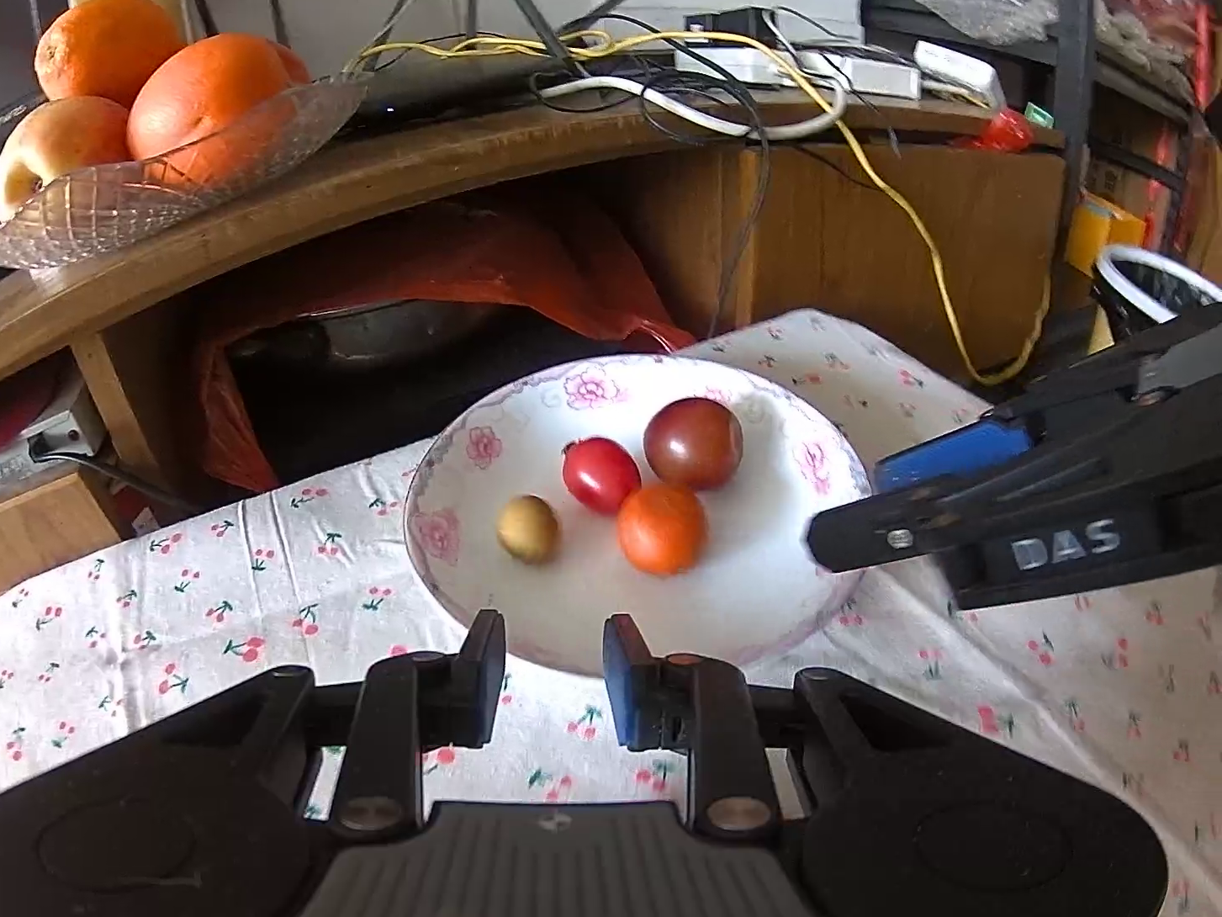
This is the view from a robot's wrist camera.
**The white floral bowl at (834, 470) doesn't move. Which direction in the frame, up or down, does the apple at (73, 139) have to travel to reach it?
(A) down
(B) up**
(A)

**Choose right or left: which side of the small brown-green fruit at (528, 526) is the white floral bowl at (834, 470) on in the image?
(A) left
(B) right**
(B)

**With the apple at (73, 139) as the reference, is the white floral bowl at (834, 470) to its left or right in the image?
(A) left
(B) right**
(B)

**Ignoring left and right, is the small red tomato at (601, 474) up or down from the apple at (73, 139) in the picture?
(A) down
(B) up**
(A)

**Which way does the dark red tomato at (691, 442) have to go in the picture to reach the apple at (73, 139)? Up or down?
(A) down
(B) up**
(B)

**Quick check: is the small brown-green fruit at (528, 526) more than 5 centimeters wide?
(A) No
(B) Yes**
(A)

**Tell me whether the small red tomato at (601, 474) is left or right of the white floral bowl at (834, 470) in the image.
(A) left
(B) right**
(A)

